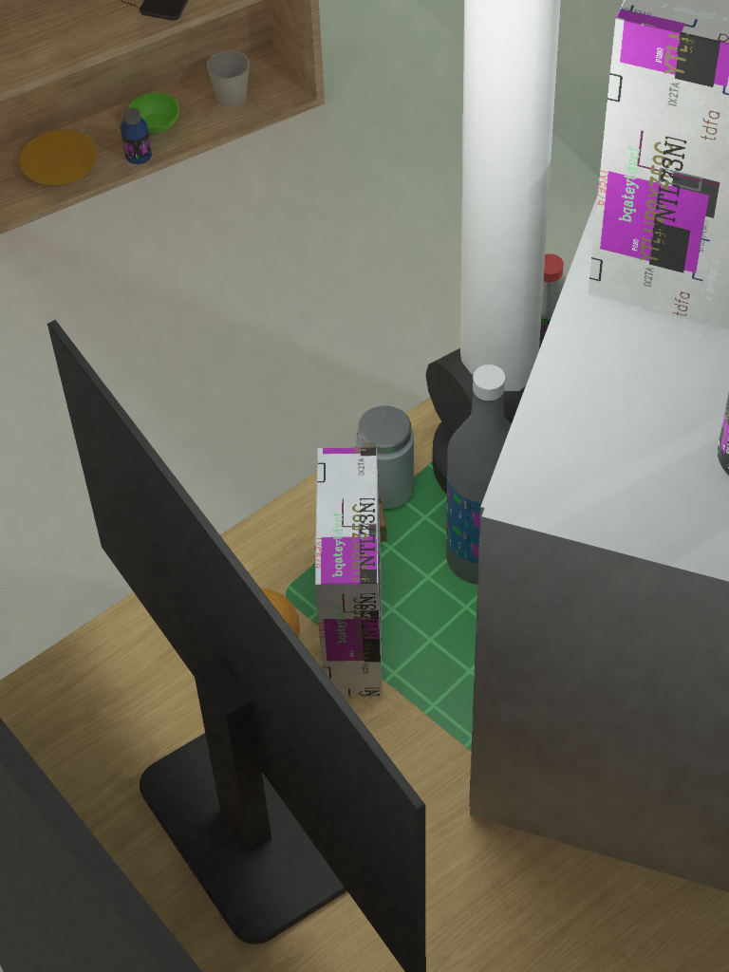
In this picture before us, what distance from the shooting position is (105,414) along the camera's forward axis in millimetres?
1611

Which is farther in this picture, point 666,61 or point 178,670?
point 178,670

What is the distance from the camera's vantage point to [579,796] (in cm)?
178.5

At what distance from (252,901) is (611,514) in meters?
0.593

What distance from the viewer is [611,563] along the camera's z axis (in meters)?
1.470

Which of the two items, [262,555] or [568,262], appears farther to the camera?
[568,262]

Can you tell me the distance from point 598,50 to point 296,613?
2.111m

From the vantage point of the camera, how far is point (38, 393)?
3310mm

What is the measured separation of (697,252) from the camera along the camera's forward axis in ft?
4.999

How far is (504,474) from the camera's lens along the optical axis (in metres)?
1.501

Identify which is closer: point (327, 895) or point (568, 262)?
point (327, 895)

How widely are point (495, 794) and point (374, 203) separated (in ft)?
6.221

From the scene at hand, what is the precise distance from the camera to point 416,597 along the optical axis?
6.691ft

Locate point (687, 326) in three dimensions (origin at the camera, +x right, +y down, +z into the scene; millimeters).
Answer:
(264, -130, 1583)

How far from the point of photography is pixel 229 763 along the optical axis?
1.735 meters

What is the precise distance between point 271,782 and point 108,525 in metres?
0.290

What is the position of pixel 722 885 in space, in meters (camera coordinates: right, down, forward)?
(0.338, 0.376, 1.830)

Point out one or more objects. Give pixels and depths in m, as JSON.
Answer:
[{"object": "jar", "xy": [391, 452], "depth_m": 2.022}, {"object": "box", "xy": [349, 569], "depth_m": 1.810}]
